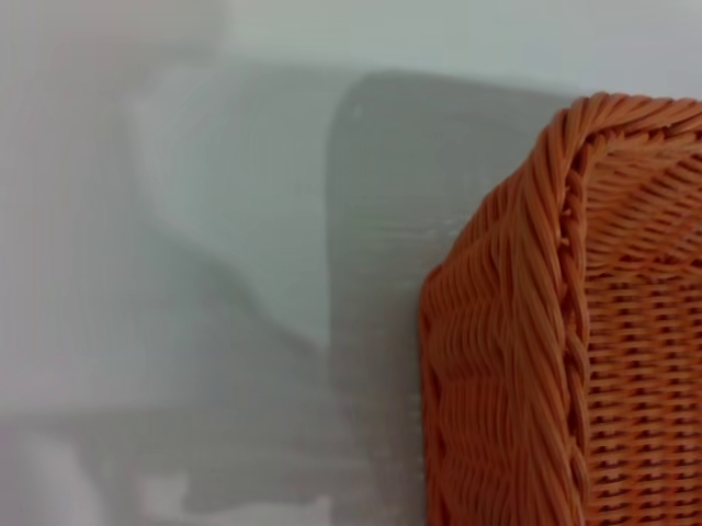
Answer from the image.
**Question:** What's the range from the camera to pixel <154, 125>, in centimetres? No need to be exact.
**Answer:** 26

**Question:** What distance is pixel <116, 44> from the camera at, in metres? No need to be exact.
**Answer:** 0.25

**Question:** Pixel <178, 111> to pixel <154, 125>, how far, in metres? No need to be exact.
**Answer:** 0.01

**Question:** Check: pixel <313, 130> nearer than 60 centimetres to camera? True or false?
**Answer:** True.

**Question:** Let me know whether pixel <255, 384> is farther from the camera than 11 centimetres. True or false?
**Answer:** True.

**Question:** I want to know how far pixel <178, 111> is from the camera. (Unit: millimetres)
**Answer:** 259

